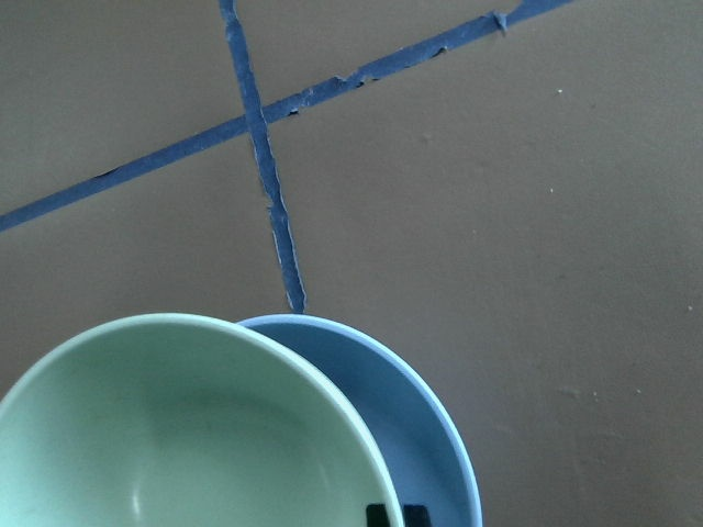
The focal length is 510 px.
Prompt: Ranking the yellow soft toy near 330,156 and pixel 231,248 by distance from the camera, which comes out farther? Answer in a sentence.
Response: The camera can't see the yellow soft toy from here.

